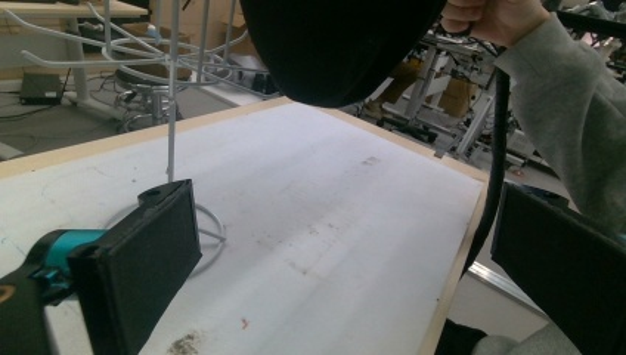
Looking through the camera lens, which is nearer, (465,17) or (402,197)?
(465,17)

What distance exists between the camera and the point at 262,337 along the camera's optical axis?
0.294 metres

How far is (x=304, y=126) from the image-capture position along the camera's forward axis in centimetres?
74.2

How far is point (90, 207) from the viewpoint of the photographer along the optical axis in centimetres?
38.6

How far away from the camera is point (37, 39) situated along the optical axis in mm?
1696

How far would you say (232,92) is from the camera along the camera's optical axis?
2625mm

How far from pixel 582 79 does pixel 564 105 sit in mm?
32

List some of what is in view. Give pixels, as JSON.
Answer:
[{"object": "cap", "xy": [340, 45]}]

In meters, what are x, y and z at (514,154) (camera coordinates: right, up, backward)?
(1.724, 0.198, -2.728)

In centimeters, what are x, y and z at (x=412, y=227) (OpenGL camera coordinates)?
(15.3, -7.6, -49.4)

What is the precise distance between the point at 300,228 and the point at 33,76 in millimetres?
2422

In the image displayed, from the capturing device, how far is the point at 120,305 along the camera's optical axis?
0.194ft

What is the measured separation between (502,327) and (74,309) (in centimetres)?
136.5

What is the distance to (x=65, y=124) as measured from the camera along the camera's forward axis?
1.725m

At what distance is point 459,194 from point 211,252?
18.63 inches

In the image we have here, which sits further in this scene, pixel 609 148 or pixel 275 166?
pixel 275 166

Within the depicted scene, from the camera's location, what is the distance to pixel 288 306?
1.074ft

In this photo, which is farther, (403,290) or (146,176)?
(146,176)
